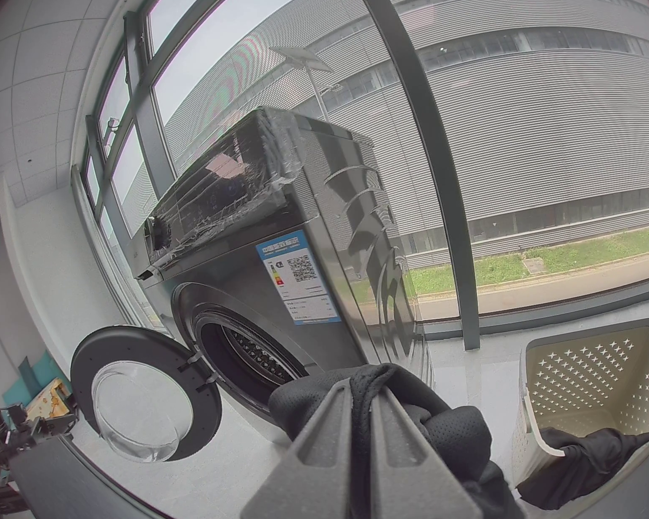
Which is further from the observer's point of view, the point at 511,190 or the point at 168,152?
the point at 168,152

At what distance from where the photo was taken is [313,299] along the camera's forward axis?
240 mm

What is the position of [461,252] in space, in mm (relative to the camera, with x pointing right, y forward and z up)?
(433, 614, 24)

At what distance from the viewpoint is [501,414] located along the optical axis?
1.447 feet

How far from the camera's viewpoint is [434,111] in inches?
19.42

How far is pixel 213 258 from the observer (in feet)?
0.94

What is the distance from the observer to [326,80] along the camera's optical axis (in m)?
0.69

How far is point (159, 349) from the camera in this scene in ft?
1.51

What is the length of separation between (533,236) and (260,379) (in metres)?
1.04

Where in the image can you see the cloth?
[446, 440]

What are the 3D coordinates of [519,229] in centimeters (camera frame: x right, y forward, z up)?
(69.4, 59.6, 11.5)

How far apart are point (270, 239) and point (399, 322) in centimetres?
29.5

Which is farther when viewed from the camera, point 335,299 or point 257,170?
point 335,299

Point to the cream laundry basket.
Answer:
(607, 383)

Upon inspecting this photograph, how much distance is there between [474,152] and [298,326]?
2.440 feet

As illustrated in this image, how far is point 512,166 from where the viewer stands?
529 mm

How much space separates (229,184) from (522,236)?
35.40 inches

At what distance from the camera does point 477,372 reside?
2.039 ft

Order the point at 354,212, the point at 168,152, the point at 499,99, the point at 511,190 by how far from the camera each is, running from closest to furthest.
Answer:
1. the point at 354,212
2. the point at 499,99
3. the point at 511,190
4. the point at 168,152
